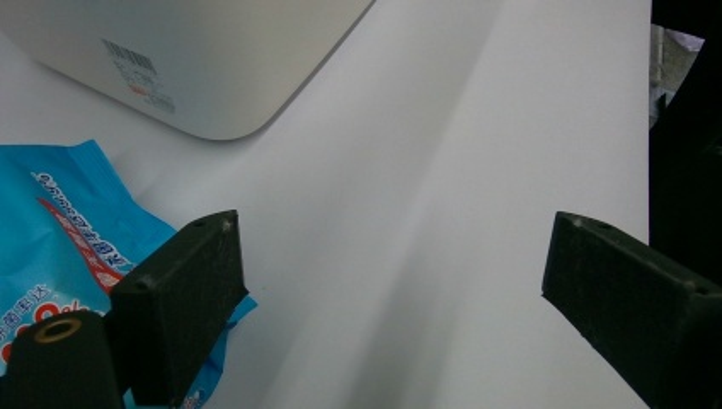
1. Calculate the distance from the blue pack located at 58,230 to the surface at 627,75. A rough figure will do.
My estimate is 35 cm.
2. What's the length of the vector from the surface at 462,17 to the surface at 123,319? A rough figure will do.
31 cm or so.
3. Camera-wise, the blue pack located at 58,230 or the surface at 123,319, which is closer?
Looks like the surface at 123,319.
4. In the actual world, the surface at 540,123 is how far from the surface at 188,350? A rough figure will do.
About 24 cm, straight-line.
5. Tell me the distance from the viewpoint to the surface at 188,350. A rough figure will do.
Its depth is about 7 cm.
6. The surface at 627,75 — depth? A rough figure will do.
That's 27 cm.
